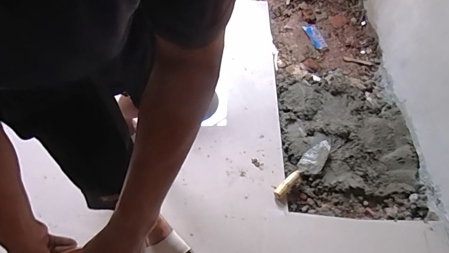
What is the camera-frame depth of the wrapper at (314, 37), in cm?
167.3
